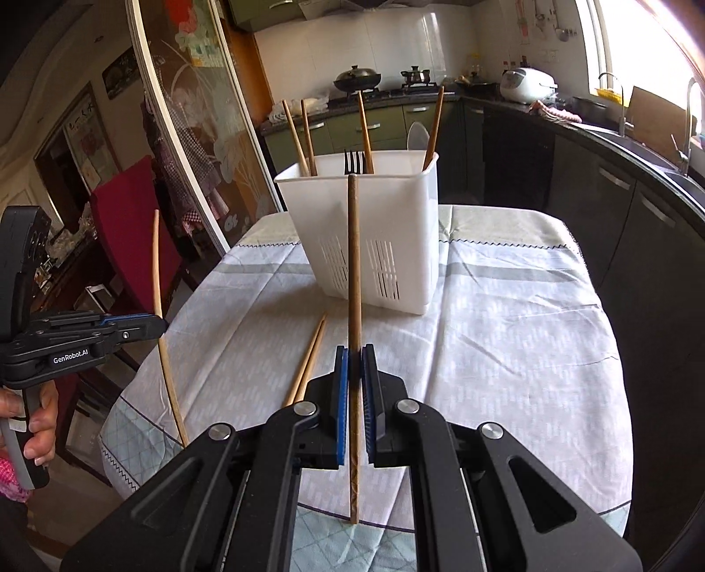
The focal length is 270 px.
Judging by eye, the white slotted utensil holder at x=374, y=228 is 22.4cm from the camera.
Along the camera's viewing axis, the red chair at x=131, y=228 is 77.7cm out.
The distance between the lens and the spot at x=494, y=321 is 25.6cm.
